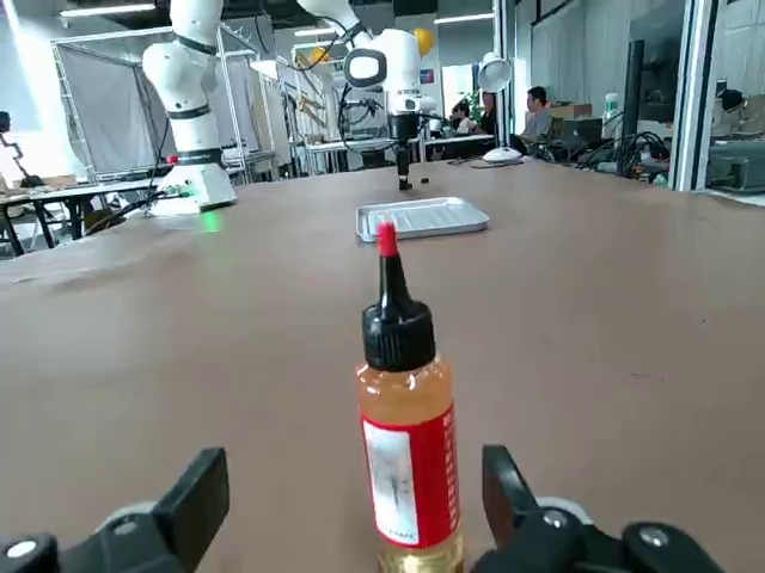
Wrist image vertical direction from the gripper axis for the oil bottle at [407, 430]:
Up.
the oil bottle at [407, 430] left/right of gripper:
Right.
